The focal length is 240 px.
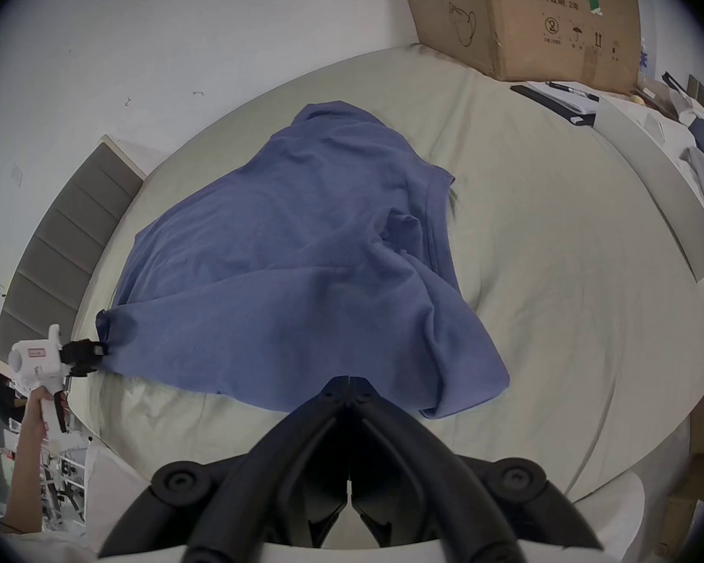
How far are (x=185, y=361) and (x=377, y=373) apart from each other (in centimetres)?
19.7

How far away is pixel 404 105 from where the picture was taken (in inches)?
13.15

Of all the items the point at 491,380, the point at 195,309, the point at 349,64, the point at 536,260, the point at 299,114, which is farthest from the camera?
the point at 349,64

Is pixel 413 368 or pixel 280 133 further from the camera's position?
pixel 280 133

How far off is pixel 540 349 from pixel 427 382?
0.09 meters

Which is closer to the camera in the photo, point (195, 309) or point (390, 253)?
point (390, 253)

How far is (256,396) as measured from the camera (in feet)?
0.58

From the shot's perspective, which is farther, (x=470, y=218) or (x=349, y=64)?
(x=349, y=64)

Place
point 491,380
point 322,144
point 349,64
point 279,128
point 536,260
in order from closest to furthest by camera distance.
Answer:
point 491,380, point 536,260, point 322,144, point 279,128, point 349,64

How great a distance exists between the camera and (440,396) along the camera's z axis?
0.14 m

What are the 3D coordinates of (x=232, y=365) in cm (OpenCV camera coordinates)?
(-10.5, 7.4, 19.1)

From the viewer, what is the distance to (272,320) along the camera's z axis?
7.67 inches

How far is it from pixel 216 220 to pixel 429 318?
1.059 feet

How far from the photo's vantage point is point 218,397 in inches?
7.68

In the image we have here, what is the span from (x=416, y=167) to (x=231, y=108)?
3.426 feet

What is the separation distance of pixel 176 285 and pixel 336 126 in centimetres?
31.1

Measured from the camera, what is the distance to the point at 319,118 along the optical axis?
0.982 feet

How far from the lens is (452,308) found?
15.5 cm

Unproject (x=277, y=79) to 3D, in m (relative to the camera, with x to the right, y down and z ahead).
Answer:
(-0.299, -0.819, 0.734)

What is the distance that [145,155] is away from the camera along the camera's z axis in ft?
2.85

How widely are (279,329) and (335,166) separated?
0.647 ft

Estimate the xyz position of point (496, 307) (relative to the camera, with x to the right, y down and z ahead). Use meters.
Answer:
(0.107, 0.019, 0.160)

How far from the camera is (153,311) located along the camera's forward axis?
25.2 cm
